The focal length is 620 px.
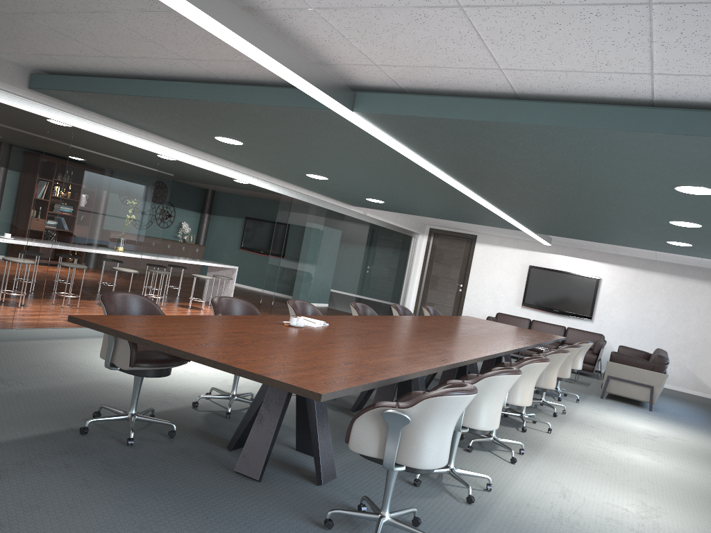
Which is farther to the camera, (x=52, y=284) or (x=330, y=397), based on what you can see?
(x=52, y=284)

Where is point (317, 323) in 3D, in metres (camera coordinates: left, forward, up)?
(0.26, 4.19, -0.39)

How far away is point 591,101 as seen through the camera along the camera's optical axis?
9.96 feet

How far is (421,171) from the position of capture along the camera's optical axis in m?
5.13

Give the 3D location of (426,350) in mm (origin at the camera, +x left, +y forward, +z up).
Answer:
(-471, 4073, -553)

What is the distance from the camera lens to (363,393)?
4904mm

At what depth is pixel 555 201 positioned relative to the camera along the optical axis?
5.39 metres

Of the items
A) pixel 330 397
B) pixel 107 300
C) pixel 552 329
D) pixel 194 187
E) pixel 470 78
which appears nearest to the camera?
pixel 330 397

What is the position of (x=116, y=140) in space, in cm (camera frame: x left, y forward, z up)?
(223, 575, 118)

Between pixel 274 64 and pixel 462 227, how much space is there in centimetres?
955

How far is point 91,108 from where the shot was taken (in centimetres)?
517

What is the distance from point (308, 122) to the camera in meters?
4.04

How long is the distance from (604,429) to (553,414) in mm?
501

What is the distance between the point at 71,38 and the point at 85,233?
2331mm

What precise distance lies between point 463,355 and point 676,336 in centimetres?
833

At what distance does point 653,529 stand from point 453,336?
2164 millimetres

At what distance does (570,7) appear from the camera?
210 cm

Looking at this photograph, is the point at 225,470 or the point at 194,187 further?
the point at 194,187

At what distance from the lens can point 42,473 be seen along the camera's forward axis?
2.76 meters

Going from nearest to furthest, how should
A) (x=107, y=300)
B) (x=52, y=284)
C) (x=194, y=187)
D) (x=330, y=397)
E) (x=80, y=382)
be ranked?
(x=330, y=397), (x=107, y=300), (x=80, y=382), (x=52, y=284), (x=194, y=187)

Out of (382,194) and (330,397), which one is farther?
(382,194)

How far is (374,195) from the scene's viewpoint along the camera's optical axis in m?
7.69

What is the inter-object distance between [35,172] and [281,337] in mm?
3036
